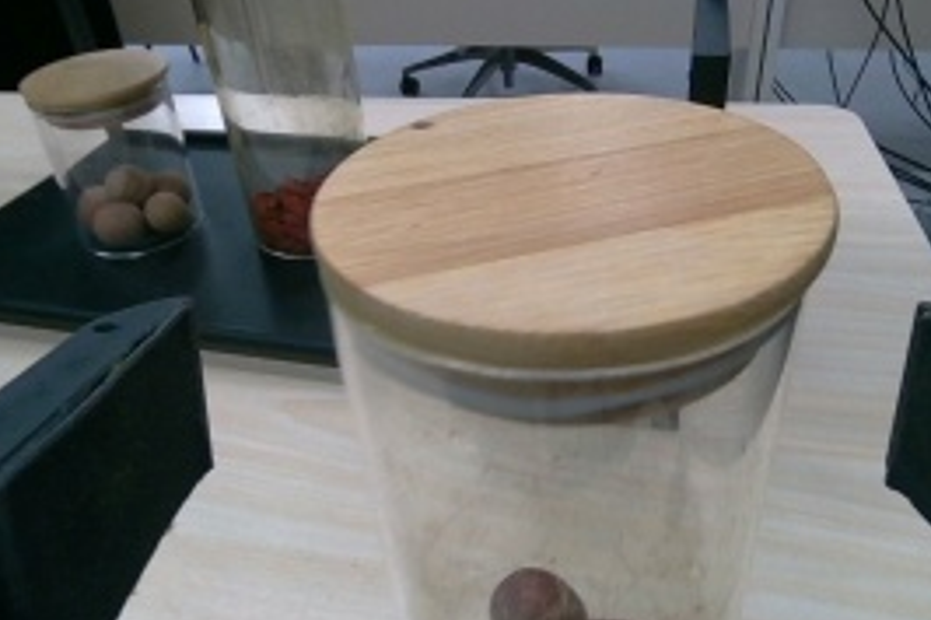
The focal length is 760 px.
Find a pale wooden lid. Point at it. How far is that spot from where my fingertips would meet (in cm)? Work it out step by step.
Where the fingertips would meet: at (535, 322), depth ~ 11.2 cm
Pale wooden lid: at (586, 232), depth ~ 9.5 cm
Ahead = object depth - fingertip depth = 9.5 - 11.2 = -1.7 cm
Right of the fingertips ~ 0.5 cm
Down from the fingertips ~ -1.2 cm
Total distance = sqrt(ahead**2 + right**2 + down**2) = sqrt((-1.7)**2 + 0.5**2 + (-1.2)**2) = 2.1 cm
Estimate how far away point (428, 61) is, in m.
2.447
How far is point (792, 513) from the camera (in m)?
0.242
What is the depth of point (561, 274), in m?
0.088
